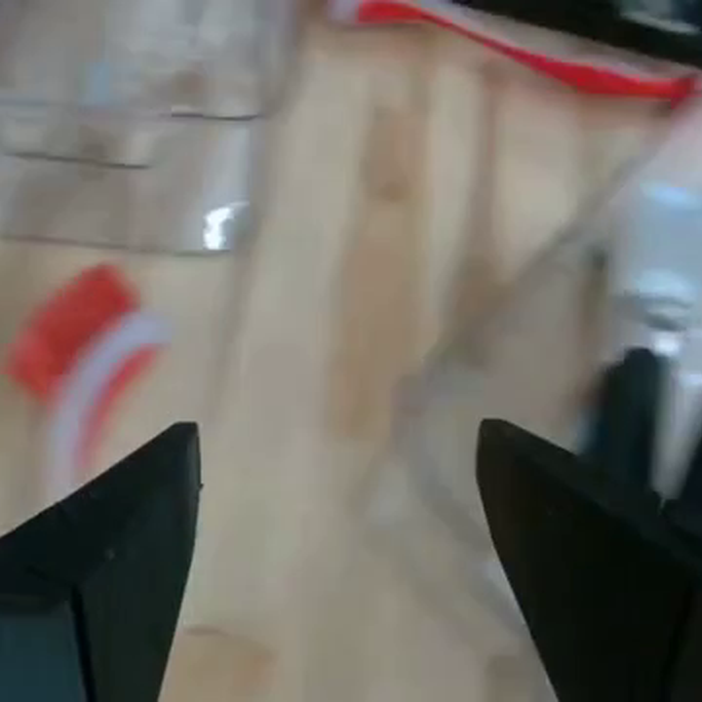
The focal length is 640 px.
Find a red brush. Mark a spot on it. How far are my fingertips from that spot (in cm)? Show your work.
Where the fingertips would meet: at (354, 456), depth ≈ 10.9 cm
Red brush: at (90, 340), depth ≈ 27.0 cm
Ahead = object depth − fingertip depth = 27.0 − 10.9 = 16.1 cm
Right of the fingertips ≈ -9.7 cm
Down from the fingertips ≈ -2.2 cm
Straight-line distance = √(ahead² + right² + down²) = √(16.1² + (-9.7)² + (-2.2)²) = 18.9 cm
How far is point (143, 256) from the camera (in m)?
0.311
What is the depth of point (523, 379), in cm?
31.7
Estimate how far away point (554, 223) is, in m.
0.362
